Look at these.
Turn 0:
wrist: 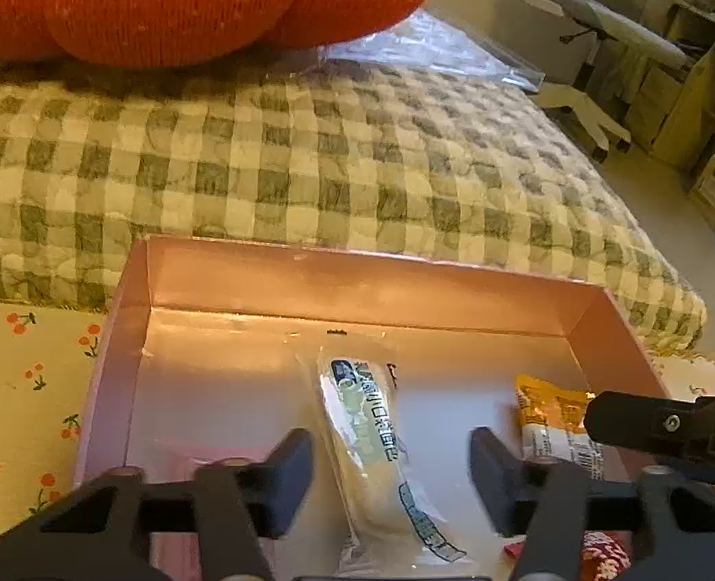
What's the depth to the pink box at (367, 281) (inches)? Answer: Estimated at 9.7 inches.
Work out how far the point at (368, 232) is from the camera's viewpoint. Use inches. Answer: The camera is 10.1 inches from the point at (368, 232).
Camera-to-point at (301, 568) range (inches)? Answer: Estimated at 6.5 inches.
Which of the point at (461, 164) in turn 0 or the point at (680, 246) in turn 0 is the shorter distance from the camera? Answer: That would be the point at (461, 164) in turn 0.
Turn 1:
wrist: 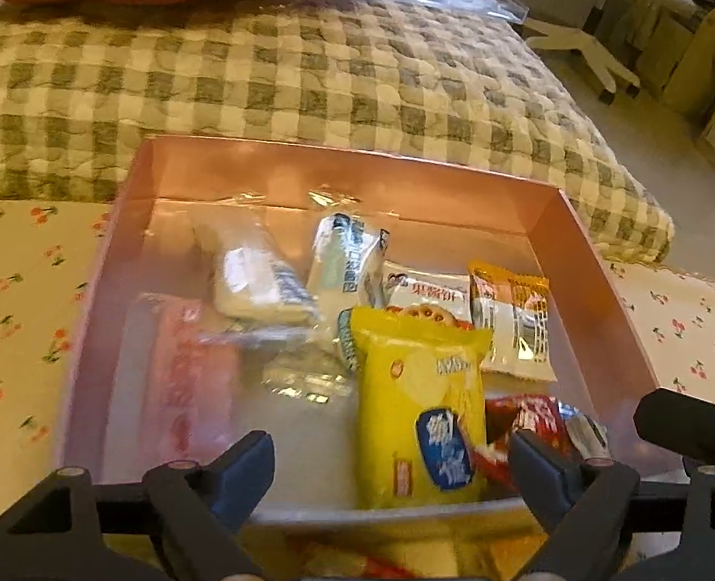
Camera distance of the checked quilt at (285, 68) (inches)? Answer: 11.2 inches, roughly.
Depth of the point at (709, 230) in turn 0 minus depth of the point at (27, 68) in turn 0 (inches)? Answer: My estimate is 47.9 inches.
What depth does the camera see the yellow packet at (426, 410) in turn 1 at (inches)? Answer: I'd estimate 7.7 inches.
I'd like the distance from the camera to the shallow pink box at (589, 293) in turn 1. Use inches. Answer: The camera is 10.5 inches from the shallow pink box at (589, 293) in turn 1.
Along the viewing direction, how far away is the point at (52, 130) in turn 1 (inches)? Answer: Roughly 9.7 inches.
